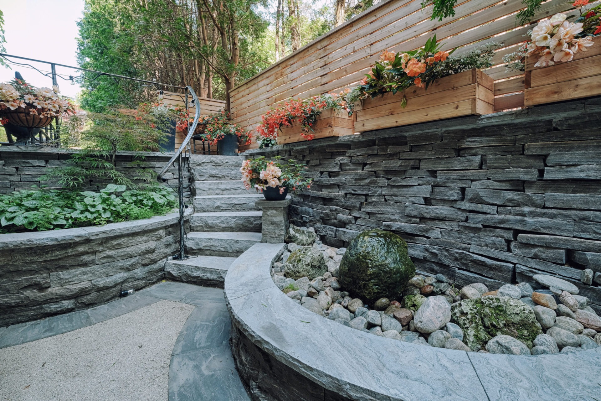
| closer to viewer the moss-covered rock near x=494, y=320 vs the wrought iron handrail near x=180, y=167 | the moss-covered rock |
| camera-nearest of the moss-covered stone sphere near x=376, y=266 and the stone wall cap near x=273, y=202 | the moss-covered stone sphere |
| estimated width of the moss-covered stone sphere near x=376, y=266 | 0.5 m |
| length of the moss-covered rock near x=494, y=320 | 0.5 m |
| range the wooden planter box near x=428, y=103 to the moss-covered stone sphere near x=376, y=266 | 1.2 m |
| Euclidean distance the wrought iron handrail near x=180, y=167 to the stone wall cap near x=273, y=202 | 1.1 m |
